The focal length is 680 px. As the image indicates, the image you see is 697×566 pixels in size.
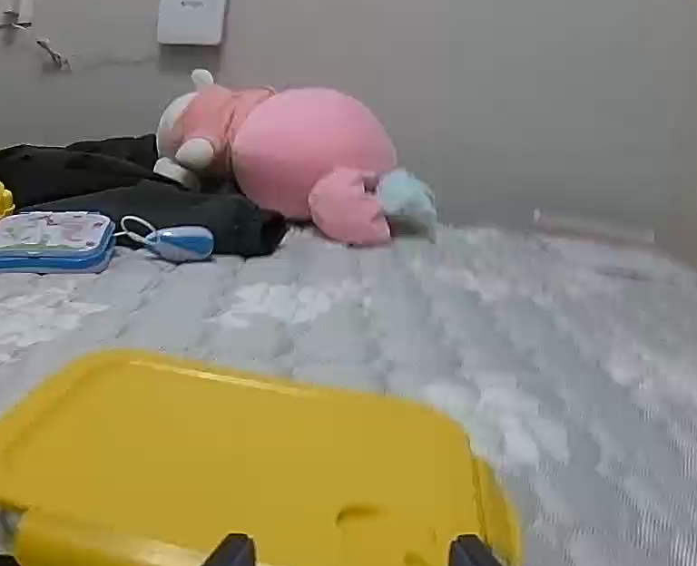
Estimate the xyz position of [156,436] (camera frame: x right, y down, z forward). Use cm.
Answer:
(-7.9, 6.1, 26.3)

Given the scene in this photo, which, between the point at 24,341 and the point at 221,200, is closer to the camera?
the point at 24,341

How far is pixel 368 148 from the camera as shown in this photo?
1.06 meters

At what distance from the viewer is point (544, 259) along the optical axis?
1.07 metres

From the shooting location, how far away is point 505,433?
1.473ft

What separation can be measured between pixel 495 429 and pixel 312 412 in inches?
7.58

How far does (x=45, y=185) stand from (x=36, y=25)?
0.57 m

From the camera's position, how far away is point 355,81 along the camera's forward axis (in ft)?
4.30

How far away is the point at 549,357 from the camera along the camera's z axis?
61.0cm

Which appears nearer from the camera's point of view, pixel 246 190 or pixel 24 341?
pixel 24 341

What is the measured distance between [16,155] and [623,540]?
99.7cm

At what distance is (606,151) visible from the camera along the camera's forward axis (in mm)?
1352

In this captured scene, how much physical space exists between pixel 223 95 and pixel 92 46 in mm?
387

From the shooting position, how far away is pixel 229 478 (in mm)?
245

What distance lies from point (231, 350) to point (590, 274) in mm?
668

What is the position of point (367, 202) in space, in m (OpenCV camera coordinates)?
(0.027, -0.117, 0.978)

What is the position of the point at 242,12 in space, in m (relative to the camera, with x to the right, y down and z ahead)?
(-0.207, -0.549, 1.272)

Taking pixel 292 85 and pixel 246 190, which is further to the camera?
pixel 292 85

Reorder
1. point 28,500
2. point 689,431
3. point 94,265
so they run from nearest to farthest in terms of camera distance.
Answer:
1. point 28,500
2. point 689,431
3. point 94,265

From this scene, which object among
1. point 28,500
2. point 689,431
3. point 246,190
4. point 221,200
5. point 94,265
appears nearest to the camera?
point 28,500

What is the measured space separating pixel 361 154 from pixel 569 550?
2.663ft

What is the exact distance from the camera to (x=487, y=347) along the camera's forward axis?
2.035ft

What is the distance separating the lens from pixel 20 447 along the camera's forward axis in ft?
0.77
